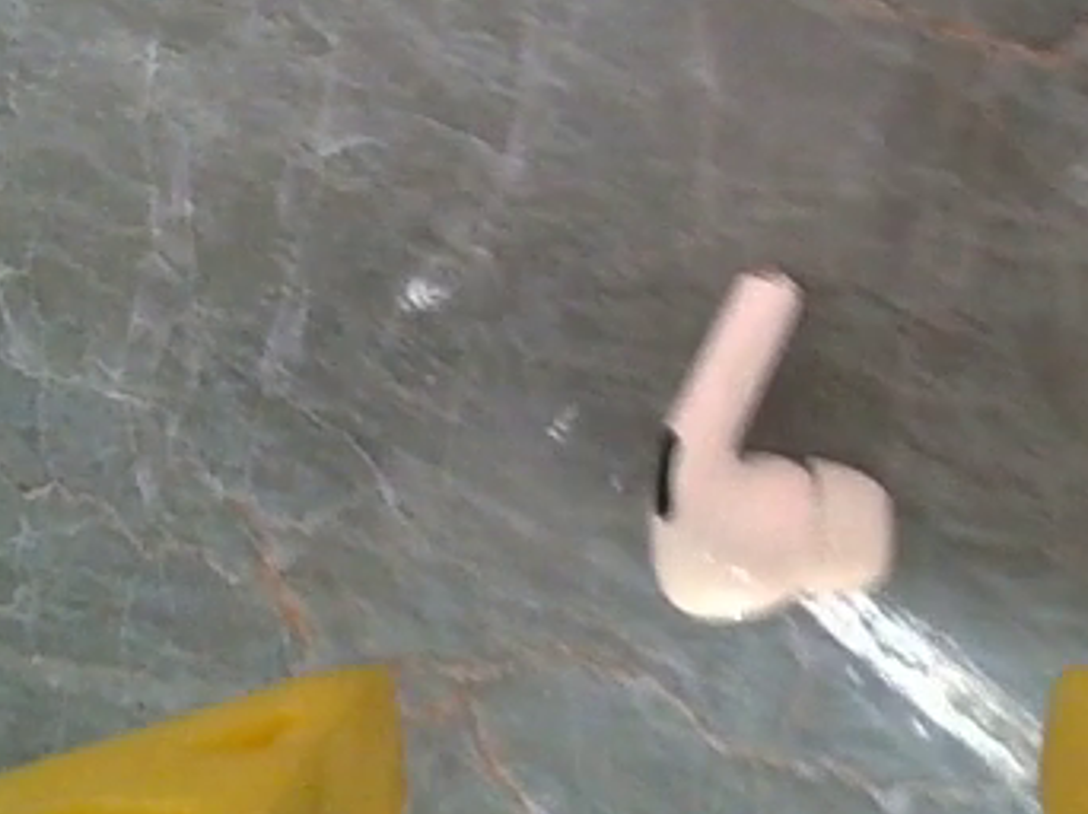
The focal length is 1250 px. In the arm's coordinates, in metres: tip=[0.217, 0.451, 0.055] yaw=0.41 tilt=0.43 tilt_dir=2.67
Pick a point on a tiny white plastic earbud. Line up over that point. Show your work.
Tiny white plastic earbud: pixel (752, 532)
Going straight down, the gripper lands at: (794, 607)
Gap right in the picture: about -0.004 m
Gap up in the picture: about 0.007 m
Picture right, in the arm's axes = (cos(yaw), sin(yaw)) = (cos(0.41), sin(0.41)) = (0.917, 0.399)
Picture up, in the arm's axes = (-sin(yaw), cos(yaw)) = (-0.399, 0.917)
Move = gap right * picture right + gap up * picture up = -0.004 * (0.917, 0.399) + 0.007 * (-0.399, 0.917) = (-0.006, 0.005) m
New position = tip + move = (0.217, 0.451) + (-0.006, 0.005) = (0.211, 0.456) m
Distance to move = sqrt((-0.006)^2 + 0.005^2) = 0.008 m
Lined up to begin with (within 0.02 m)? 0.008 < 0.02, so yes
